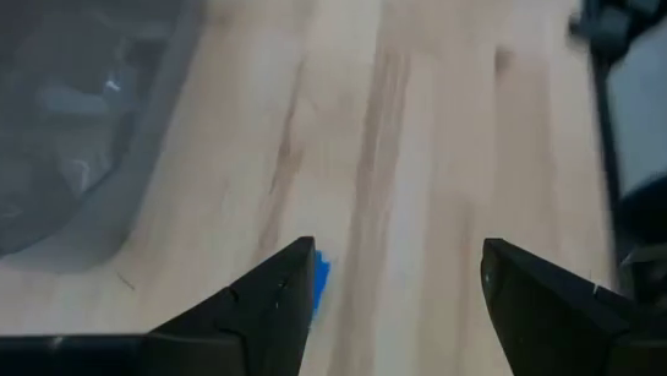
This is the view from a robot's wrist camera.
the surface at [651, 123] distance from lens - 0.324 meters
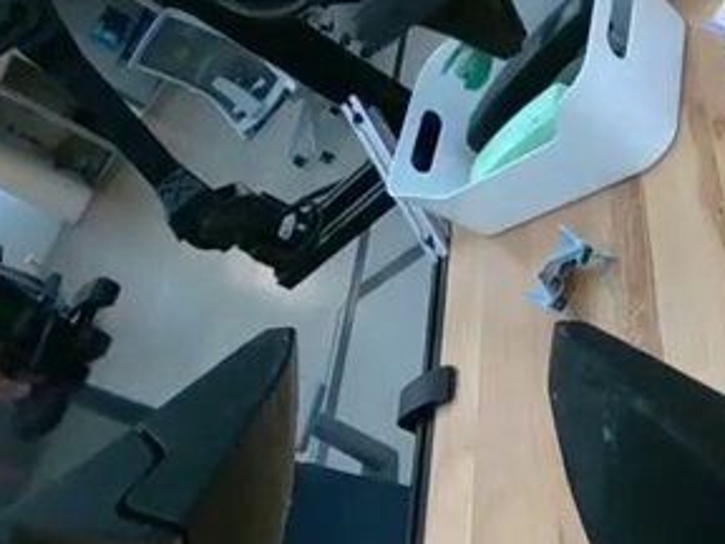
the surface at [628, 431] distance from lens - 0.084 meters
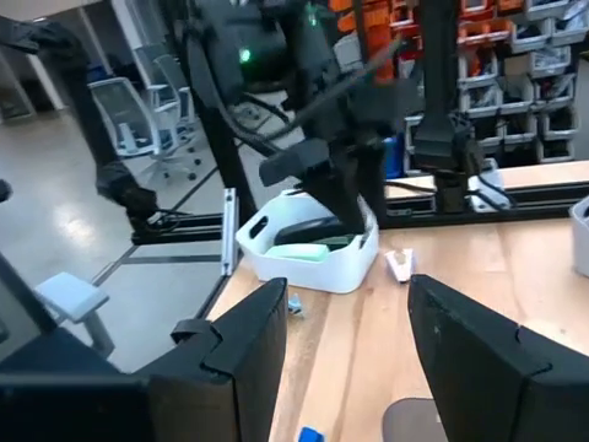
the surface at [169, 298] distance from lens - 2.179 meters
